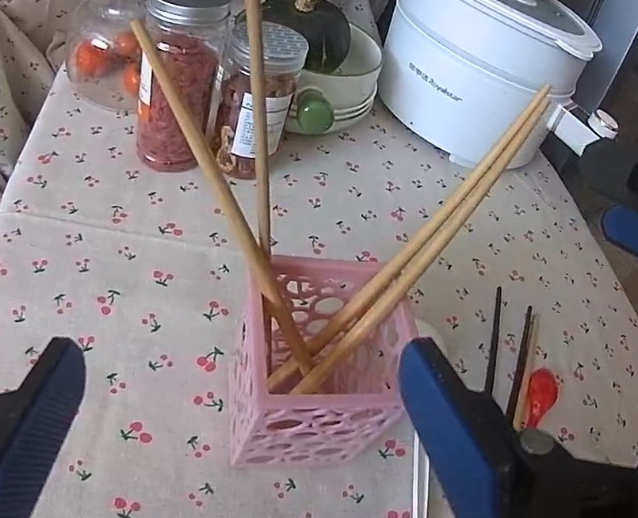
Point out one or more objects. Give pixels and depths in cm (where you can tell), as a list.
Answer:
- pink perforated holder (320,403): 18.3 cm
- squash (310,34)
- red spoon (540,390): 33.4 cm
- white electric pot (484,70): 41.3 cm
- white utensil (418,485): 26.9 cm

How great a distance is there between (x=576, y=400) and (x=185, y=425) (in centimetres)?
29.8

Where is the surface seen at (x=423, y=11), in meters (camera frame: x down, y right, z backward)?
(-0.234, 0.109, -0.422)

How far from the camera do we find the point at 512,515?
71mm

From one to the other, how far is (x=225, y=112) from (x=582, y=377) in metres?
0.364

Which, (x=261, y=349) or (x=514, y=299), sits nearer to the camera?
(x=261, y=349)

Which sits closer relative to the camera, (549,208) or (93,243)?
(93,243)

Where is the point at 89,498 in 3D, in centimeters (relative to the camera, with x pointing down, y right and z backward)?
(12.8, -11.2, -21.1)

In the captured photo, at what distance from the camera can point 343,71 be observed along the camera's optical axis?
45.0cm

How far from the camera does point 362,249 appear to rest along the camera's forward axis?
385mm

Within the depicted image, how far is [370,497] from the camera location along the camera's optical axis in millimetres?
259

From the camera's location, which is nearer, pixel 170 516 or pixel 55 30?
pixel 170 516

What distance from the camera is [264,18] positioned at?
0.404 metres

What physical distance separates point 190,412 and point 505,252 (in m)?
0.315

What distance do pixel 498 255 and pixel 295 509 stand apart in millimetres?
292

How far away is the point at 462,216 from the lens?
0.213m

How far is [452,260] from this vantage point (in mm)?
407

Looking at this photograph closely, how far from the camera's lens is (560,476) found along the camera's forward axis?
7.5cm
